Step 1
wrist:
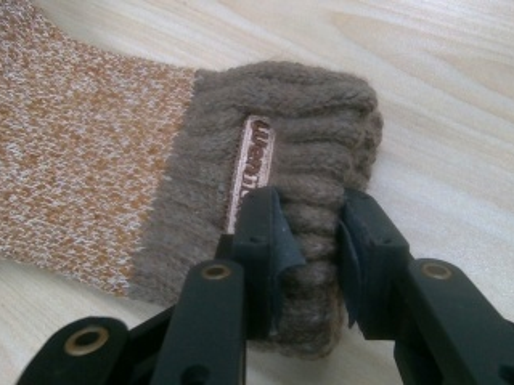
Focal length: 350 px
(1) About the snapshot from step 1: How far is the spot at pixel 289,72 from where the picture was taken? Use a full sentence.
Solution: Relative to the camera, the spot at pixel 289,72 sits at a depth of 9.5 centimeters.
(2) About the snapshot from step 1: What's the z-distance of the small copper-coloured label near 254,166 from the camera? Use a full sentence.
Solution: As far as I can tell, the small copper-coloured label near 254,166 is 9.5 centimeters from the camera.
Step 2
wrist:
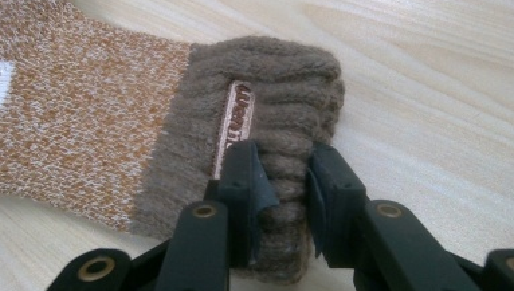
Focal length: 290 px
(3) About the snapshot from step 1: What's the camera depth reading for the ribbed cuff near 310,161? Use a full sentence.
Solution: The depth at the ribbed cuff near 310,161 is 8.8 centimeters.
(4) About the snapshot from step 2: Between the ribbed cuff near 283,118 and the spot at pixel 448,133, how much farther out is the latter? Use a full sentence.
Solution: Seen from the camera, the spot at pixel 448,133 lies further off than the ribbed cuff near 283,118 by about 3.9 centimeters.
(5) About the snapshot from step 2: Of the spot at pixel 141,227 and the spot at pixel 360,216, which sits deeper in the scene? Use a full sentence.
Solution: Between the spot at pixel 141,227 and the spot at pixel 360,216, the object deeper in the scene is the spot at pixel 141,227.
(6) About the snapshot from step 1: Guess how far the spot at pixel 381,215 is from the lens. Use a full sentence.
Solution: Relative to the camera, the spot at pixel 381,215 sits at a depth of 7.9 centimeters.
